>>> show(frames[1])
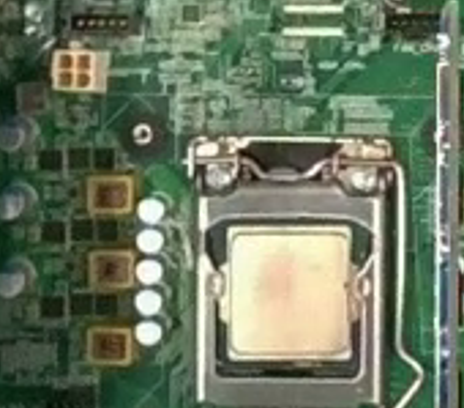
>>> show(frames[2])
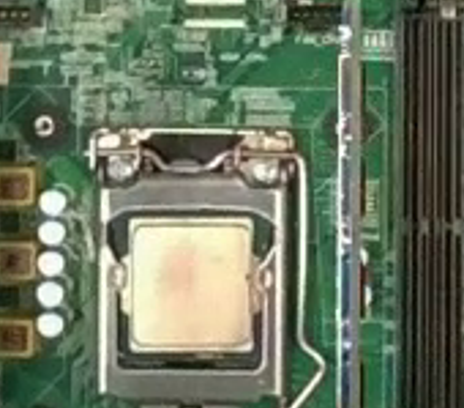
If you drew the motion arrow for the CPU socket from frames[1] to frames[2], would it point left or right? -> left
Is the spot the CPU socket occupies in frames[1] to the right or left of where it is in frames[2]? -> right
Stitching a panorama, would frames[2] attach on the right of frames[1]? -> yes
